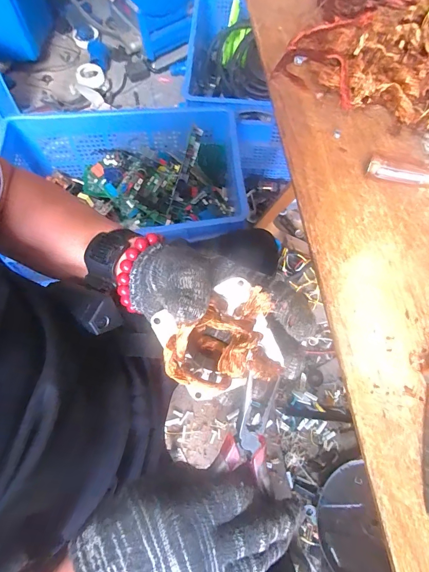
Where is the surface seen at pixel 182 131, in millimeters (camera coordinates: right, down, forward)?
(-87, -430, 967)

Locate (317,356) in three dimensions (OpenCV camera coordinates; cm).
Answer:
(34.0, 23.4, 101.5)

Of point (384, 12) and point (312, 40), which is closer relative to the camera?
point (384, 12)

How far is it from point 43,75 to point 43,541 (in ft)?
5.54

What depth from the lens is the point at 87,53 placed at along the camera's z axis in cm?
148.9

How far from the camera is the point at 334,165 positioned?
0.39 meters

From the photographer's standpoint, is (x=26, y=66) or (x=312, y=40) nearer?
(x=312, y=40)

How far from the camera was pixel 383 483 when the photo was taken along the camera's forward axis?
0.25 meters

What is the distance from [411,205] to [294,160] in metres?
0.14

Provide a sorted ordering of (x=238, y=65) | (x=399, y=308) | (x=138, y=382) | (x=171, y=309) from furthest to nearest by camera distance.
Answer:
(x=238, y=65) > (x=138, y=382) > (x=399, y=308) > (x=171, y=309)

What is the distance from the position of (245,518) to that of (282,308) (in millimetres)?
158

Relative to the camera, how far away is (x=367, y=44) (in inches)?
15.27

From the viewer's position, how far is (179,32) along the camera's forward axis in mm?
1353

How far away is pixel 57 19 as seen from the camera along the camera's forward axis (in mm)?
1616

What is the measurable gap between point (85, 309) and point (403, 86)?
0.43 metres

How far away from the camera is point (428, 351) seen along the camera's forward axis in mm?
290

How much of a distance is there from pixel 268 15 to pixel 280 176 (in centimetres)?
70.0

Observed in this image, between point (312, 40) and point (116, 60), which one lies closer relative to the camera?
point (312, 40)

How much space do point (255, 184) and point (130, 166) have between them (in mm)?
463

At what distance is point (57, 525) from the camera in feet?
0.81

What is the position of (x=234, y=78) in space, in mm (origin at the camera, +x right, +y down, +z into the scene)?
(74, -694, 1159)

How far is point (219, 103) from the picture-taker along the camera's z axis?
958 millimetres

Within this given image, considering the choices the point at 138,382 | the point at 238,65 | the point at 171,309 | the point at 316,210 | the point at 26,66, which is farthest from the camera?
the point at 26,66
